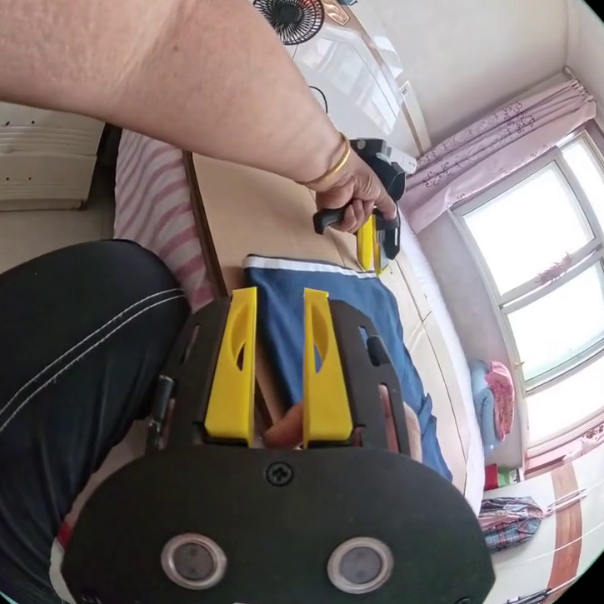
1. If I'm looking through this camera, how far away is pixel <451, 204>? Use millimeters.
2409 mm
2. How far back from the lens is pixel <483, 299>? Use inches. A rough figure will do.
97 in
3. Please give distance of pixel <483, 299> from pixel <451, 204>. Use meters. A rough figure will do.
1.21 m
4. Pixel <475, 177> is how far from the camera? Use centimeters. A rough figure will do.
212 cm
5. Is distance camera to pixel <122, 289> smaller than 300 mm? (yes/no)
yes
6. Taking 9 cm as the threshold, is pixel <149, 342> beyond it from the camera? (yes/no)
yes
